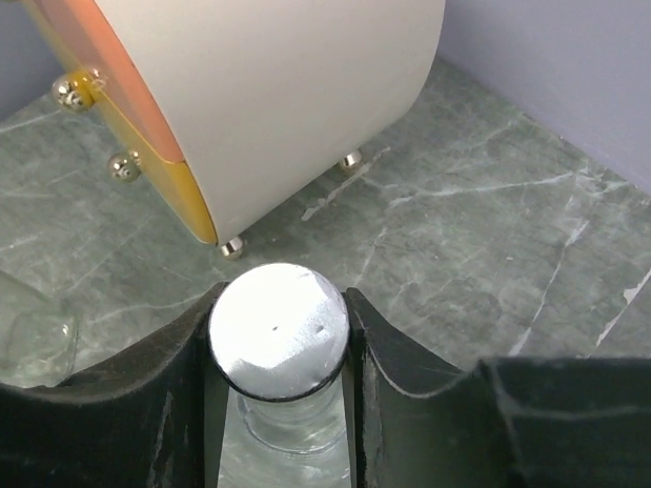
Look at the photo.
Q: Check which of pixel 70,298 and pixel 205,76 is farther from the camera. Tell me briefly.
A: Pixel 70,298 is further away.
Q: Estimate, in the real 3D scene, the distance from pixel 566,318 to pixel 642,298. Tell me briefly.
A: Approximately 63 millimeters.
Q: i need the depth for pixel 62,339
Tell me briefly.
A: Approximately 323 millimeters.
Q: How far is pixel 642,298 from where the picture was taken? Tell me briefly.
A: Roughly 355 millimeters from the viewpoint.
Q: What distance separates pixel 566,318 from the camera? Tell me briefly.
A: Somewhere near 347 millimeters.
